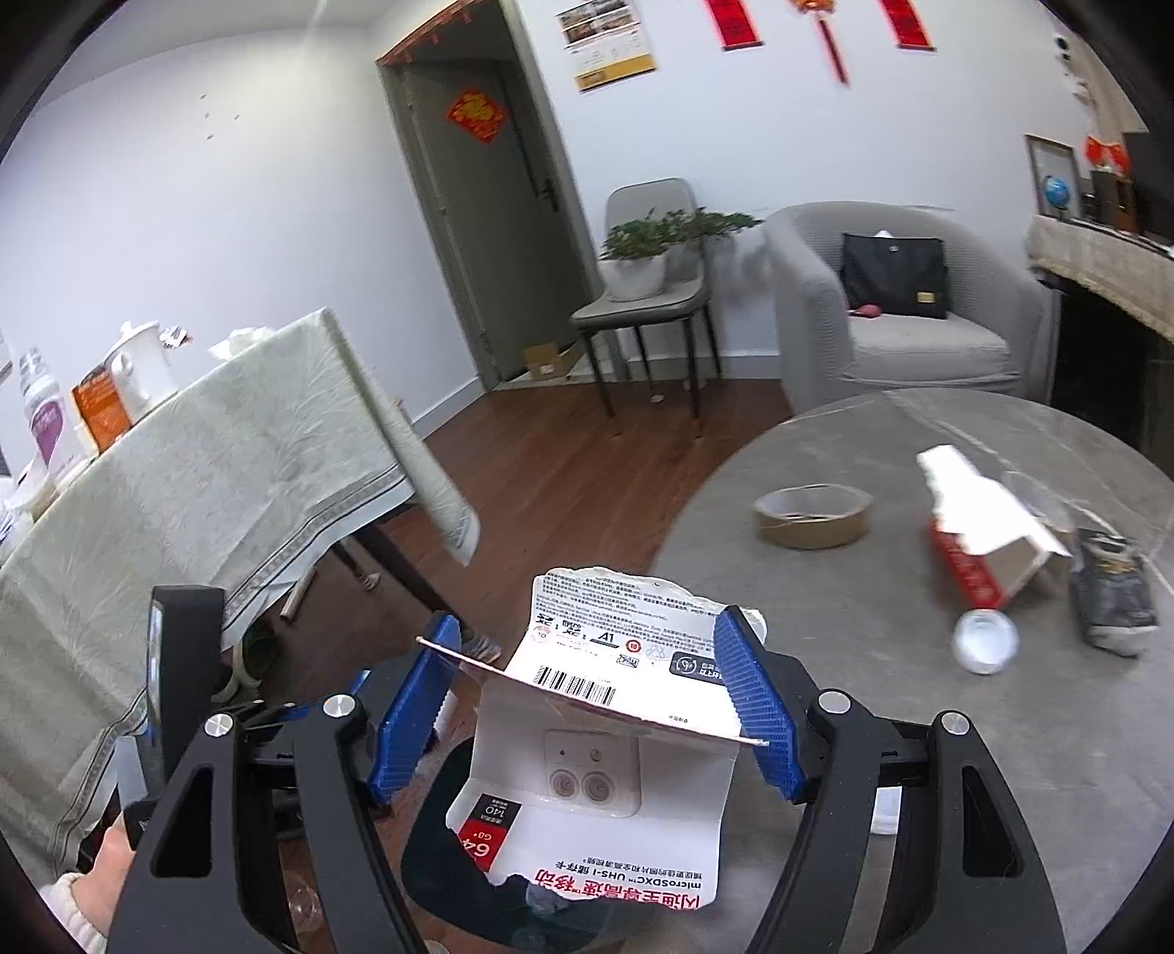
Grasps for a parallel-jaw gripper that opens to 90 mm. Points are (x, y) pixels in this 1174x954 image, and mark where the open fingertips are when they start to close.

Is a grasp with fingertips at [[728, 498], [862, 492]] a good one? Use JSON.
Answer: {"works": false, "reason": "misses"}

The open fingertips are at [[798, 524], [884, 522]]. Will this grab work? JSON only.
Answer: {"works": false, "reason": "finger_hits_object"}

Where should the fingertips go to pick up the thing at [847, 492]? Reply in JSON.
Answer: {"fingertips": [[738, 528], [881, 520]]}

